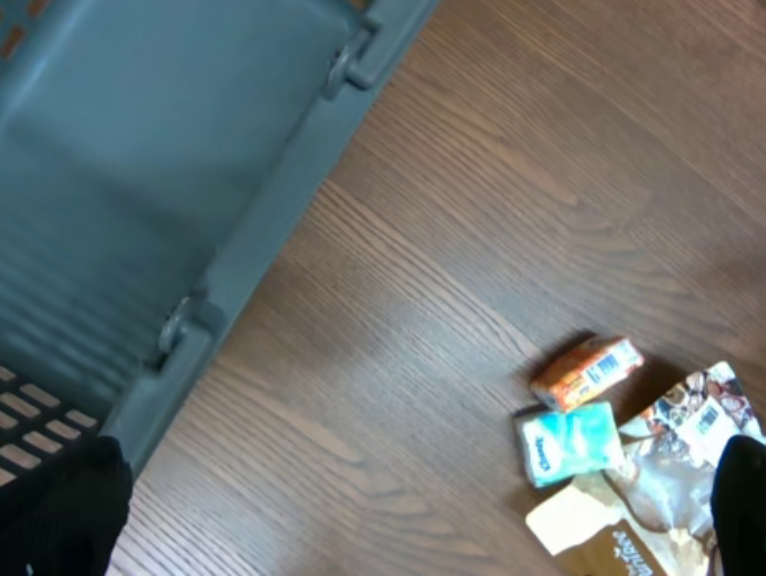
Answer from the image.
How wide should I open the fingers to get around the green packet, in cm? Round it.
Approximately 5 cm.
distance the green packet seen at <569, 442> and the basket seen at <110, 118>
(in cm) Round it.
The distance is about 44 cm.
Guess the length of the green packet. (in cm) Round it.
around 8 cm
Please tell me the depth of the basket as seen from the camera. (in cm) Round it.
Maybe 41 cm.
